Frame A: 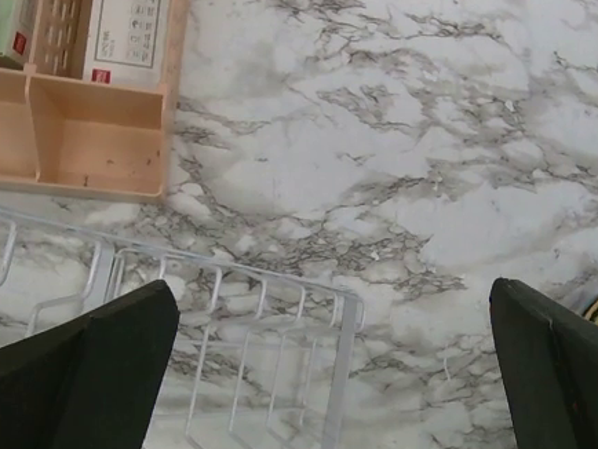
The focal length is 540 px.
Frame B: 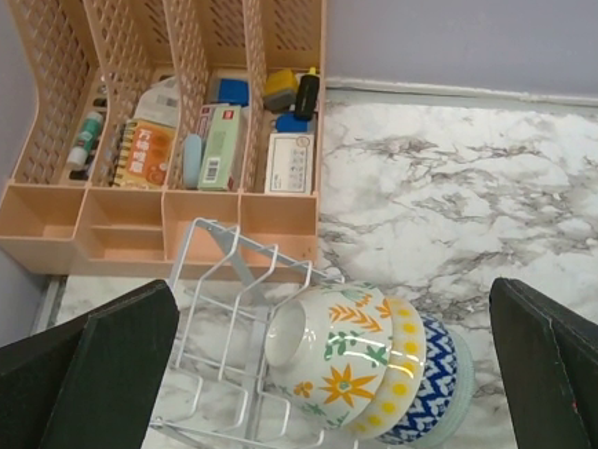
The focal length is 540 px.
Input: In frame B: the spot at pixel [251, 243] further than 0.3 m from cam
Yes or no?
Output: yes
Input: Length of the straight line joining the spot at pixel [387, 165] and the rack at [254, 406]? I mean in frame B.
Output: 0.340 m or so.
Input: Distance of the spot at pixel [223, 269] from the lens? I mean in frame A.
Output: About 0.449 m from the camera.
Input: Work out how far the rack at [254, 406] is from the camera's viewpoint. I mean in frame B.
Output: Looks like 0.558 m.
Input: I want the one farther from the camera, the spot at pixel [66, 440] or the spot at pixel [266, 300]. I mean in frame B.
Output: It would be the spot at pixel [266, 300].
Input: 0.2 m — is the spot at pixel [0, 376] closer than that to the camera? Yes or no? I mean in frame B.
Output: yes
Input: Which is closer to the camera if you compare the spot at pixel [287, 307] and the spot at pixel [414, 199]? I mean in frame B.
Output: I'd say the spot at pixel [287, 307].
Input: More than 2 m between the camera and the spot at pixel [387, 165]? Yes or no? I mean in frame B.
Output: no
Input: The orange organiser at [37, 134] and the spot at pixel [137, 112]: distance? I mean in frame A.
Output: My estimate is 0.067 m.
